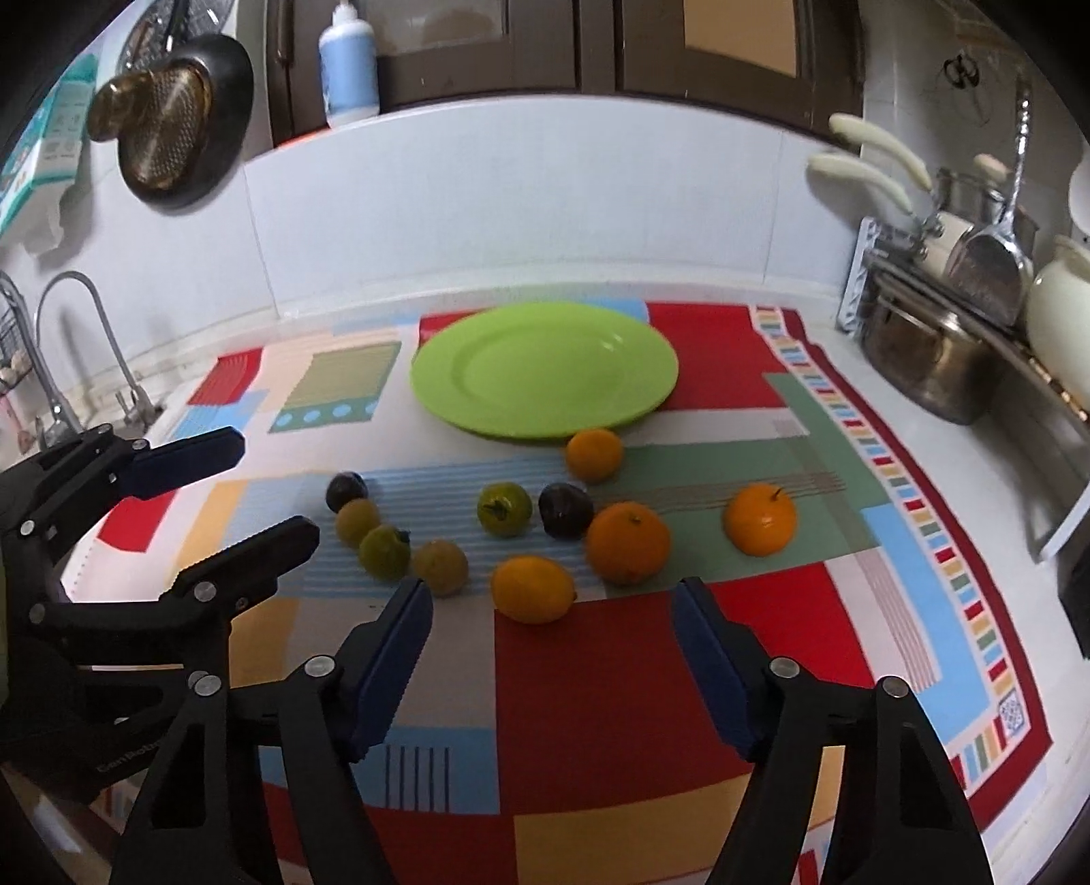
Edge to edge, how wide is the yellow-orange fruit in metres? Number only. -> 0.037
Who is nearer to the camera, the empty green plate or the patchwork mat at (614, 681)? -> patchwork mat
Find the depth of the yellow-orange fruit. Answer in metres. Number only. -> 0.176
